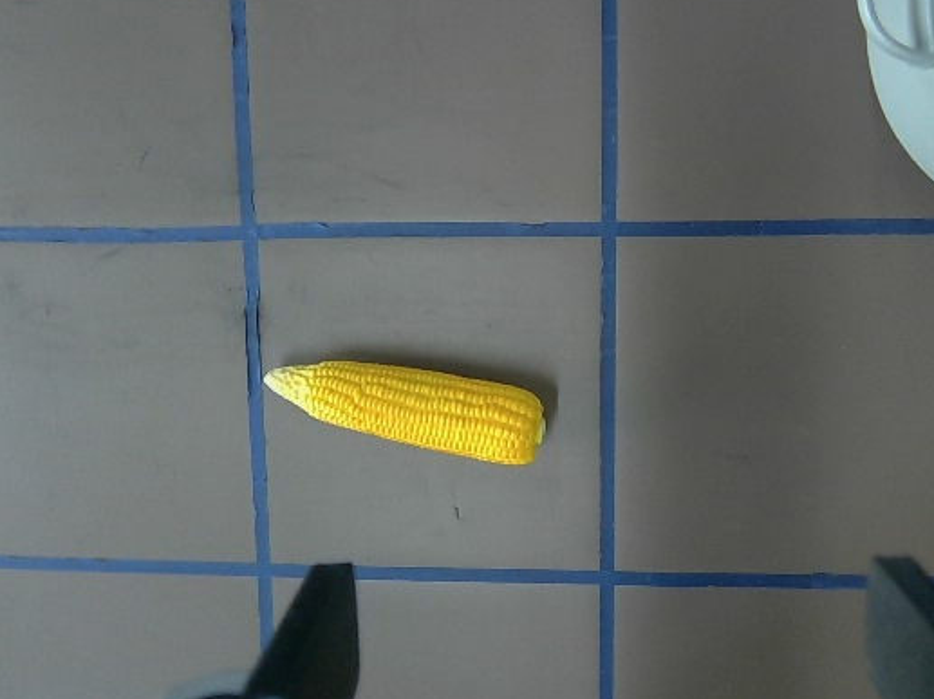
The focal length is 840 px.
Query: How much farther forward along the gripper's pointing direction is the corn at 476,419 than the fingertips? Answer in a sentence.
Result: The approach-axis offset between the TCP and the corn at 476,419 is 0.350 m.
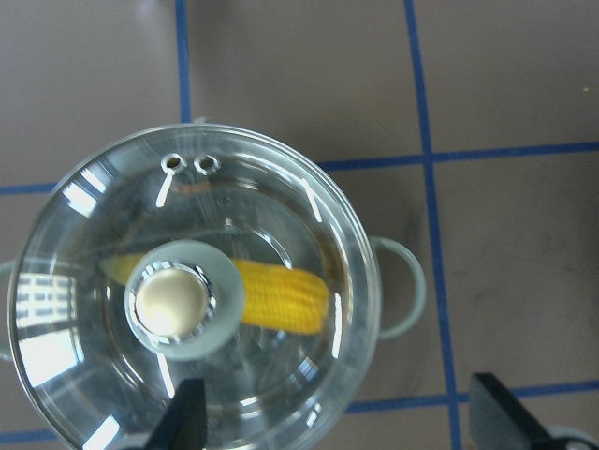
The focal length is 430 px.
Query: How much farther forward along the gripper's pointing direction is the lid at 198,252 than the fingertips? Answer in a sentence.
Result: The approach-axis offset between the TCP and the lid at 198,252 is 0.088 m.
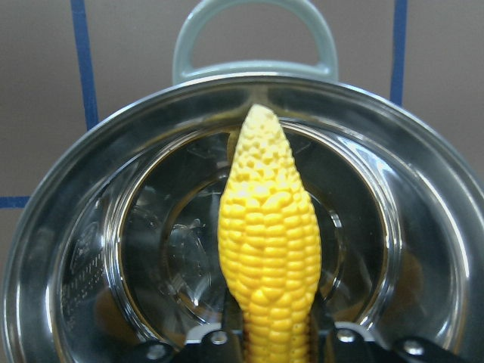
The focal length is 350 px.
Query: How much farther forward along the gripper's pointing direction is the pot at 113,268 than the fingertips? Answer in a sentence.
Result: The approach-axis offset between the TCP and the pot at 113,268 is 0.064 m.
